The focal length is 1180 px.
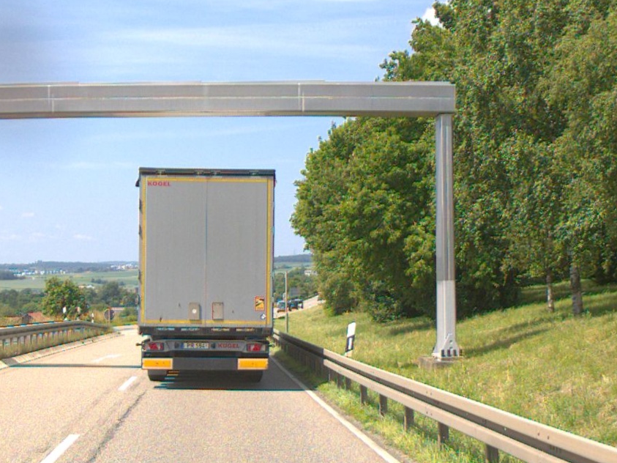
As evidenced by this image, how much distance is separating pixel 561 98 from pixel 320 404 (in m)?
11.1

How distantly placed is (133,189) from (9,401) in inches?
173

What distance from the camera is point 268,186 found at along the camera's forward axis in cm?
2136

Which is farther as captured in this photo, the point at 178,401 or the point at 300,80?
the point at 300,80

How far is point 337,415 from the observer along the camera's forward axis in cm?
1718

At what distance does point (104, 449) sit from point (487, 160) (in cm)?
2069

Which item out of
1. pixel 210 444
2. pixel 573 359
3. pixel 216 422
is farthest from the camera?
pixel 573 359

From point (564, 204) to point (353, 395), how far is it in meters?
13.9

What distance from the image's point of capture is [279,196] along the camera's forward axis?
21669 millimetres

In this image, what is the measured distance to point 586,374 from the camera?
2035 centimetres

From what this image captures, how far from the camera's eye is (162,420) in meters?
16.1

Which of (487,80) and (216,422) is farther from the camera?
(487,80)

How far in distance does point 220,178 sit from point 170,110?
7206 millimetres

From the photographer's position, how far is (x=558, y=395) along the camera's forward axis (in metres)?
18.8

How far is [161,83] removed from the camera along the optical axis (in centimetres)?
2870

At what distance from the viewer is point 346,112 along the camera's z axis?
2847 centimetres

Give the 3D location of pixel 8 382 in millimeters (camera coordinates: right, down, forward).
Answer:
(-6236, 2976, 24095)

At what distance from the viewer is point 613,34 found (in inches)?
1073

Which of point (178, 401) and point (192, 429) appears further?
point (178, 401)

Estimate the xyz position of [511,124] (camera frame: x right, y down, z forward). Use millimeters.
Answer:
(5387, -2716, 32331)

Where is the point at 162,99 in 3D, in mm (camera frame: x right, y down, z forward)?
(-3520, -3009, 28353)

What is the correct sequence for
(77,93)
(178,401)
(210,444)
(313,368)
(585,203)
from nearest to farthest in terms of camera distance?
(210,444), (178,401), (313,368), (77,93), (585,203)

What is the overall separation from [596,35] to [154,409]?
14.7m
